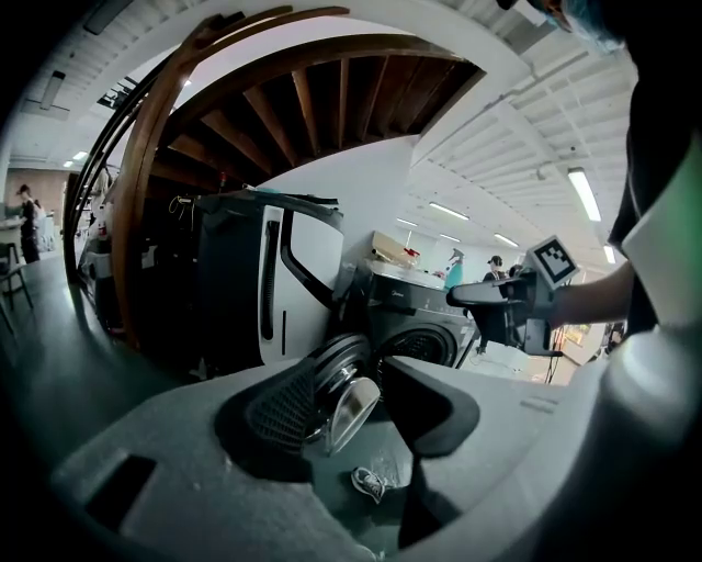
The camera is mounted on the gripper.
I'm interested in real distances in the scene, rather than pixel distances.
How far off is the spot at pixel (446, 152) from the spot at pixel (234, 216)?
2.873 m.
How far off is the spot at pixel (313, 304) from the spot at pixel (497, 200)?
4.144 m.
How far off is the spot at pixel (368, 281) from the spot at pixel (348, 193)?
1.506 m.
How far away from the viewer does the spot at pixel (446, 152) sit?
1.935 m.
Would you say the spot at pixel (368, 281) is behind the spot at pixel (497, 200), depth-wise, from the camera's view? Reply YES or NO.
NO.
